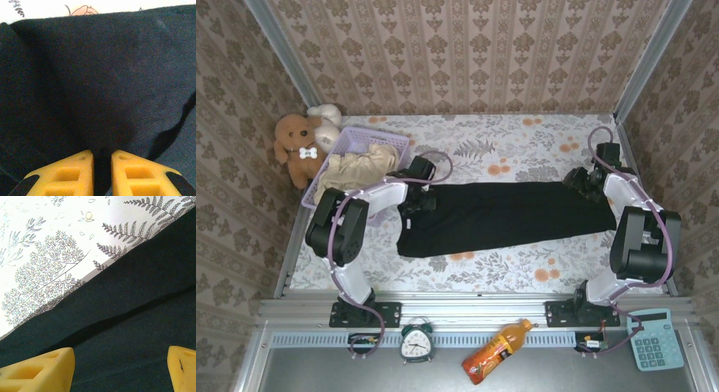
Query: Determine how far the end effector tips are from the black cloth near 171,290.
Options: 5.5 in | 2.9 in
Result: 2.9 in
